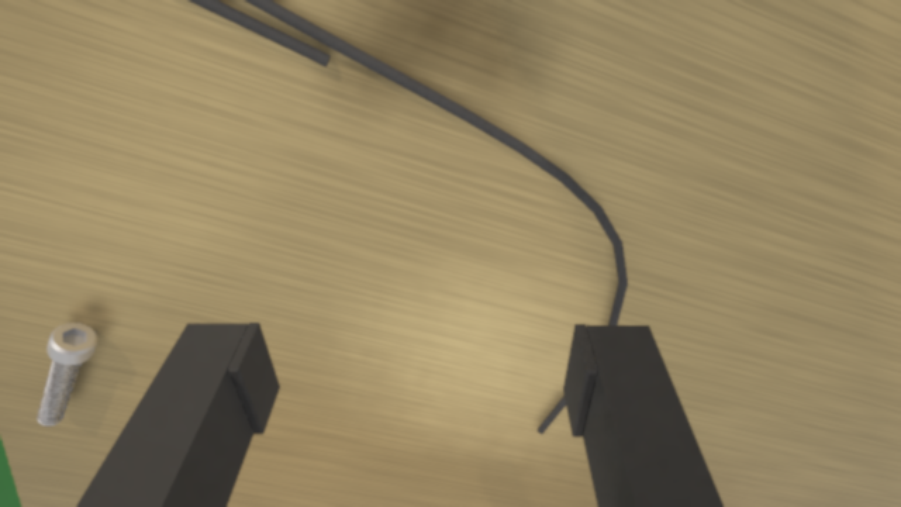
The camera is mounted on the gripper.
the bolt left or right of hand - left
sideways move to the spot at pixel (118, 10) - left 102 mm
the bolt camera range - 248 mm
